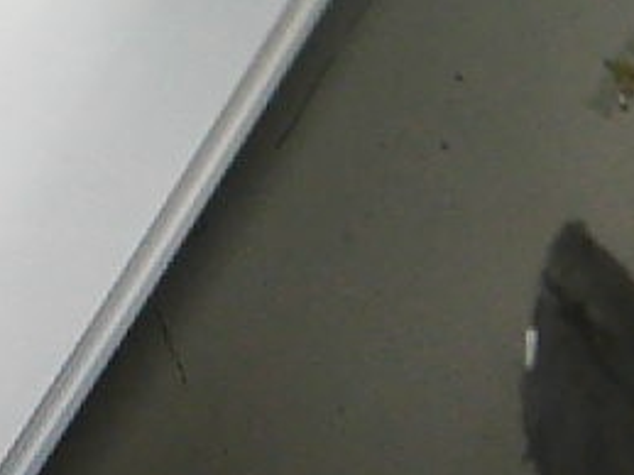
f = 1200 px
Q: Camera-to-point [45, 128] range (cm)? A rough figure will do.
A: The camera is separated from point [45, 128] by 42 centimetres.
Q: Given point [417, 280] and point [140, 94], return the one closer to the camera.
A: Of point [417, 280] and point [140, 94], the one in front from the camera's view is point [140, 94].
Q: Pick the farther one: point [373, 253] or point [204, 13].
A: Measured from the camera, the farther of point [373, 253] and point [204, 13] is point [373, 253].
